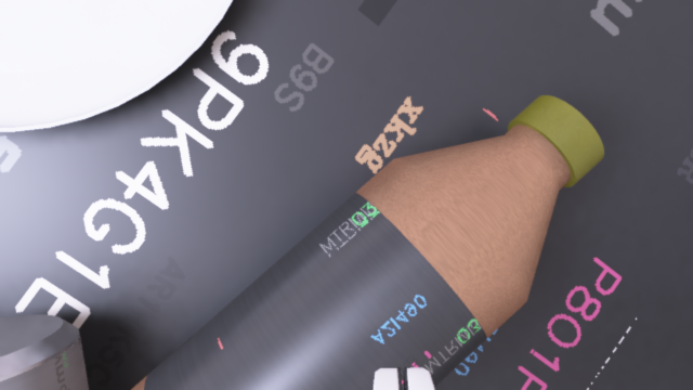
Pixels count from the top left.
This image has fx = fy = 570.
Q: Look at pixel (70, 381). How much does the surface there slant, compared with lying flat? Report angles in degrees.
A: 81
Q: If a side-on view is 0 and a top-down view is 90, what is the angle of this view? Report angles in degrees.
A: 81
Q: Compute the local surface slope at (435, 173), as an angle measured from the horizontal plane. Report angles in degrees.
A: 56
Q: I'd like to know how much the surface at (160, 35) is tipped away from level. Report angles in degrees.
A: 22
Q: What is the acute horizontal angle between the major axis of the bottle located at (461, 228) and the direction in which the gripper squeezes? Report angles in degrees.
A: 40
